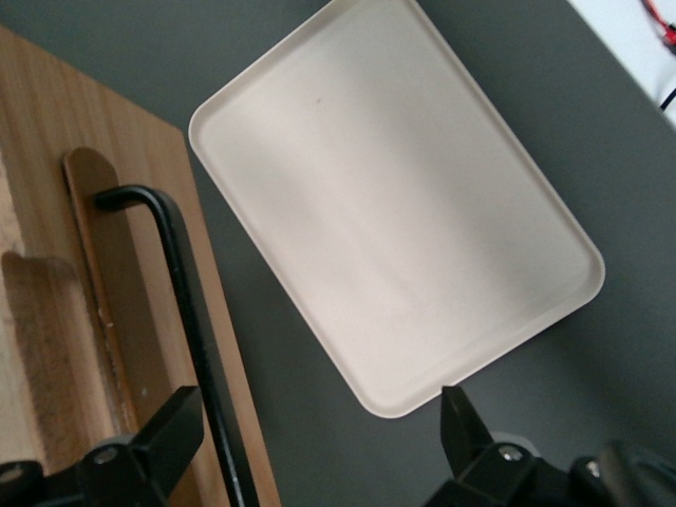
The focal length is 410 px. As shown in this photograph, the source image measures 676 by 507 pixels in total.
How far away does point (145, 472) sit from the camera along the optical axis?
105 mm

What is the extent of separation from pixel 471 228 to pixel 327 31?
25.1 centimetres

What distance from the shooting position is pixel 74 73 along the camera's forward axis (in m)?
0.183

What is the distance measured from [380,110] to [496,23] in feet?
0.457

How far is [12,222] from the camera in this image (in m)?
0.134

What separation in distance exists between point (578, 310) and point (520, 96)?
0.216 m

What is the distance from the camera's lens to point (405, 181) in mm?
413

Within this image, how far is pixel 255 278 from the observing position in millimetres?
439

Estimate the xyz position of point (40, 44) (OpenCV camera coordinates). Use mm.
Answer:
(-349, -242, 466)

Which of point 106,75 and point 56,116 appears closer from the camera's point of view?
point 56,116

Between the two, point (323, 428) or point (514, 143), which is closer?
point (514, 143)

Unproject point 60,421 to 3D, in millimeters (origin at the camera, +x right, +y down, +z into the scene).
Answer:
(-97, 58, 139)

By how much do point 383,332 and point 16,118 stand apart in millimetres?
343

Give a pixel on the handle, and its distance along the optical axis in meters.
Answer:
(191, 306), 0.162 meters

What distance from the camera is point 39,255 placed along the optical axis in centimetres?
13.9

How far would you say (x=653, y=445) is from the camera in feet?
1.273

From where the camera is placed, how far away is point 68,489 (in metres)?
0.095

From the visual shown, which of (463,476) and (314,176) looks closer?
(463,476)
